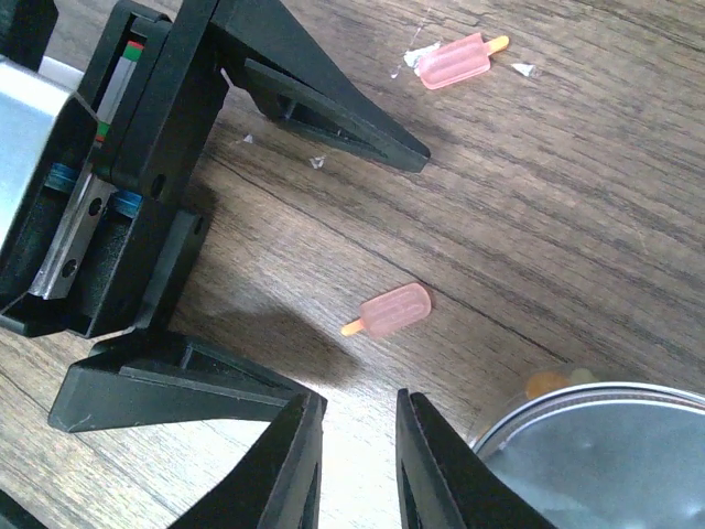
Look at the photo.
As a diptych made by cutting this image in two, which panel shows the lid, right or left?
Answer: Right
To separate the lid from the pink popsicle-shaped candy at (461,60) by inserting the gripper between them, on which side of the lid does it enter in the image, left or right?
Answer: Left
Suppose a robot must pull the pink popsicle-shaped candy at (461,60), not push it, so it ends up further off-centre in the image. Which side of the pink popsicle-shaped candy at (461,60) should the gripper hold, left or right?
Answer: Right
